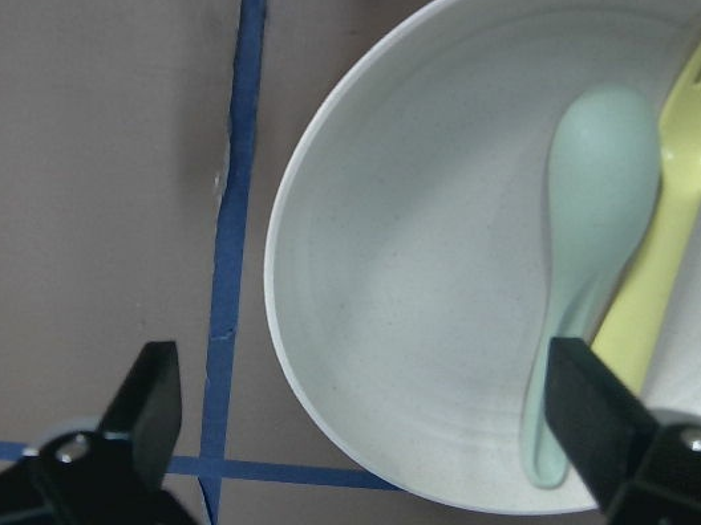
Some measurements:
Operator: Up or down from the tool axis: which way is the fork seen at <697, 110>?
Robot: up
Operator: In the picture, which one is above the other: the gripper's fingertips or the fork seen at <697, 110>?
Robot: the fork seen at <697, 110>
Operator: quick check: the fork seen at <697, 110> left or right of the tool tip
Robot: right
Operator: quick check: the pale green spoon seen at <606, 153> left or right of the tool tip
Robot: right
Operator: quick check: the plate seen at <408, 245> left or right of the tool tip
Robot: right
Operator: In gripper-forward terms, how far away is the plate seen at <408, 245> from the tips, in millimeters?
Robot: 66
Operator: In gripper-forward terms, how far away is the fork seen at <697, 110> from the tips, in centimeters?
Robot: 5.1
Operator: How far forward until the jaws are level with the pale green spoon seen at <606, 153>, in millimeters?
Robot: 49
